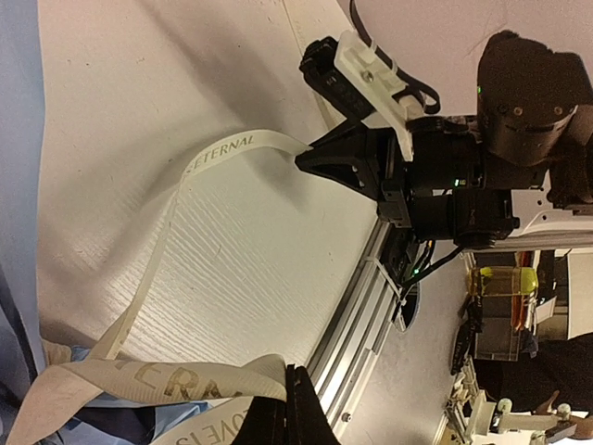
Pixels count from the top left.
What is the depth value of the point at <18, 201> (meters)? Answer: 0.086 m
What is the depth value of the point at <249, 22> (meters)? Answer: 0.263 m
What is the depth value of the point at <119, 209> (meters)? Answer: 0.178 m
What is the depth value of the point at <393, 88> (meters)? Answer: 0.173 m
